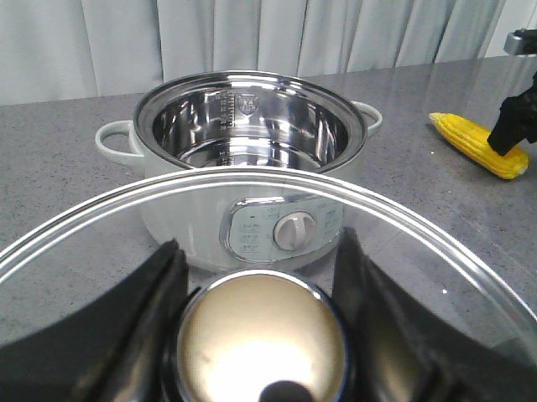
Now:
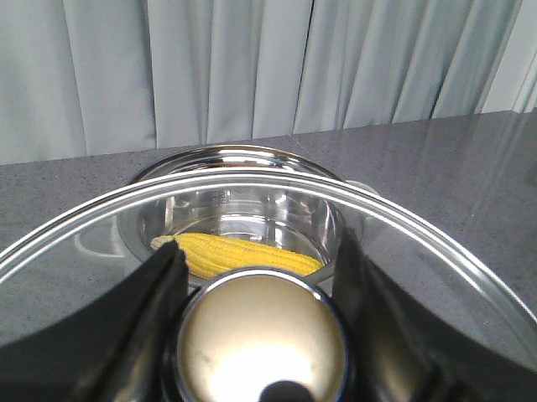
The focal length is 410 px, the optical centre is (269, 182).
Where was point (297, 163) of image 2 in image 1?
[300, 86]
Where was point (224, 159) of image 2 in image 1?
[231, 84]
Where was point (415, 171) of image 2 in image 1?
[417, 109]
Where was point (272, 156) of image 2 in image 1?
[276, 80]
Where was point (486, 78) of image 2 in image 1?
[490, 21]
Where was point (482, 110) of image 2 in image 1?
[485, 55]
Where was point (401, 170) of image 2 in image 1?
[403, 108]
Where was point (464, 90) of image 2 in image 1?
[468, 34]
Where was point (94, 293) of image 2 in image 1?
hidden
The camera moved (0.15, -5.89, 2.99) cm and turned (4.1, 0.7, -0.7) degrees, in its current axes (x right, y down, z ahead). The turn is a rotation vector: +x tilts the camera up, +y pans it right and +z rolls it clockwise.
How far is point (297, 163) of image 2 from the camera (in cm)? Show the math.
Same point in image 1: (300, 86)
Lens distortion: small
Corrected for the turn = (300, 86) rotated by (-4.1, -0.7, 0.7) degrees = (296, 117)
Disparity in y = 117 - 163 = -46 px
Pixels from centre = 117 - 182 = -65 px
Depth = (focal length * move down - pixels from centre * move ahead) / disparity = (410 * (-5.89) - (-65) * 2.99) / (-46) = (-2414.9 - (-194.35)) / (-46) = -2220.55 / (-46) = 48.3 cm
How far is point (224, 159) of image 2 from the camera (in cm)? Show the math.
Same point in image 1: (231, 84)
Lens distortion: small
Corrected for the turn = (231, 84) rotated by (-4.1, -0.7, 0.7) degrees = (228, 114)
Disparity in y = 114 - 159 = -45 px
Pixels from centre = 114 - 182 = -68 px
Depth = (focal length * move down - pixels from centre * move ahead) / disparity = (410 * (-5.89) - (-68) * 2.99) / (-45) = (-2414.9 - (-203.32)) / (-45) = -2211.58 / (-45) = 49.1 cm
